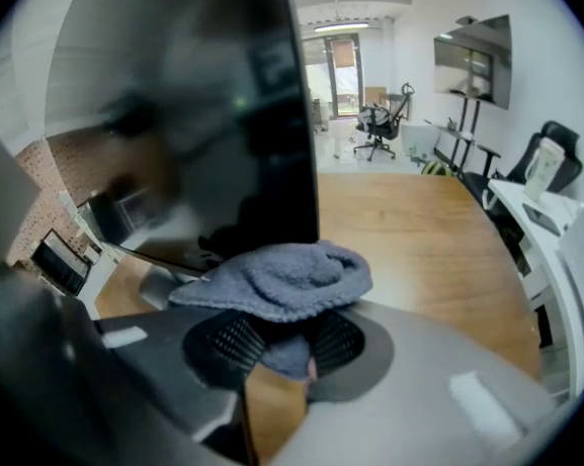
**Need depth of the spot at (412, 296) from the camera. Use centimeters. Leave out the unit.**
19

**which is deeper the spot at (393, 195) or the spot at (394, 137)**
spot at (394, 137)

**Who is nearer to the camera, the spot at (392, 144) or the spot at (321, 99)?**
spot at (392, 144)

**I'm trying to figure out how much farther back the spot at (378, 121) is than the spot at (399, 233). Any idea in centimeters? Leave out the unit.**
115

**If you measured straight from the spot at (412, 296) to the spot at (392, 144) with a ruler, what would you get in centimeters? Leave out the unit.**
289

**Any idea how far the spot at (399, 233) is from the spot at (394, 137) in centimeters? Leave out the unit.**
202

